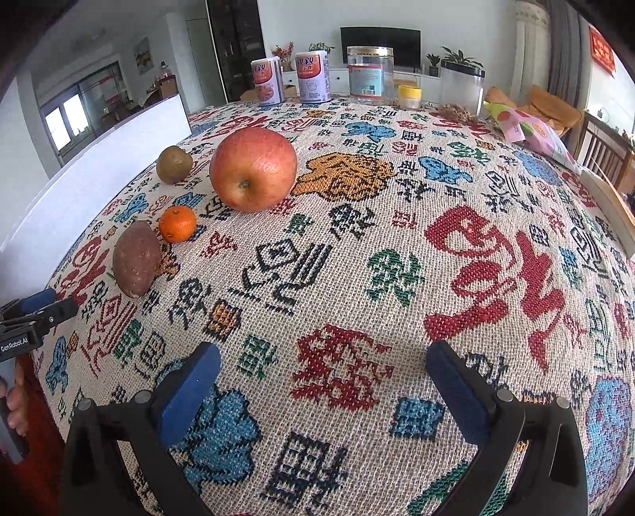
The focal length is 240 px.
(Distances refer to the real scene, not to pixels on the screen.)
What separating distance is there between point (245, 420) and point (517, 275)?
18.7cm

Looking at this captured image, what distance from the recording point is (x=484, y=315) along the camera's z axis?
0.12 m

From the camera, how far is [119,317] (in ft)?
0.45

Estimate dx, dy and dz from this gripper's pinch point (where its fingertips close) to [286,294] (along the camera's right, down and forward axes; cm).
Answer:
(-2.1, -2.4, 0.9)

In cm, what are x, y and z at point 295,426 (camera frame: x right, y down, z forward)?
(-1.2, 6.8, 9.3)

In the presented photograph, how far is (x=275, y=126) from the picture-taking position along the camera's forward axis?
1.103 feet

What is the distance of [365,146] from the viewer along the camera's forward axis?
0.835 feet

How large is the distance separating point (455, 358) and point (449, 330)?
0.04 meters

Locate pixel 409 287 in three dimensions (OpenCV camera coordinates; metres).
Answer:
(0.051, 0.008, 0.134)

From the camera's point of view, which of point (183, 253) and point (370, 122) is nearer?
point (183, 253)

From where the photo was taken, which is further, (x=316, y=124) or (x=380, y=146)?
(x=316, y=124)

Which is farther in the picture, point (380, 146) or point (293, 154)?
point (380, 146)

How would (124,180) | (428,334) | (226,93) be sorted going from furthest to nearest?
(226,93) → (124,180) → (428,334)

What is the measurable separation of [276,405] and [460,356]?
0.09m

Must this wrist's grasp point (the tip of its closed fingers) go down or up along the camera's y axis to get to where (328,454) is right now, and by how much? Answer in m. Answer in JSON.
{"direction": "down", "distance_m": 0.041}

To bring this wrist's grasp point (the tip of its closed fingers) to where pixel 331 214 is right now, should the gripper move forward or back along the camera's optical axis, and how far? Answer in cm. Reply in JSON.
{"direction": "forward", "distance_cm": 5.0}

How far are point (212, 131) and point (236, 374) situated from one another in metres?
0.44

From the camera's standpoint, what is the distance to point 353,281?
5.46 inches

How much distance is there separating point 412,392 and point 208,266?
147mm

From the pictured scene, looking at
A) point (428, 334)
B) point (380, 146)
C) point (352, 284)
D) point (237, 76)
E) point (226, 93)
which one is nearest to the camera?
point (428, 334)

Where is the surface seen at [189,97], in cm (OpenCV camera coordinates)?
(-233.8, -312.3, 301.1)

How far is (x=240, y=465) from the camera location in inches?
3.18

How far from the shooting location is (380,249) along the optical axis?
0.15 m

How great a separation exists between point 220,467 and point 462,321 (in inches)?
5.71

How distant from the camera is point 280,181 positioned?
16.1 centimetres

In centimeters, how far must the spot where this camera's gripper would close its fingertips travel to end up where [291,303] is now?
2.7

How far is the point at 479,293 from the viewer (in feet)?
0.41
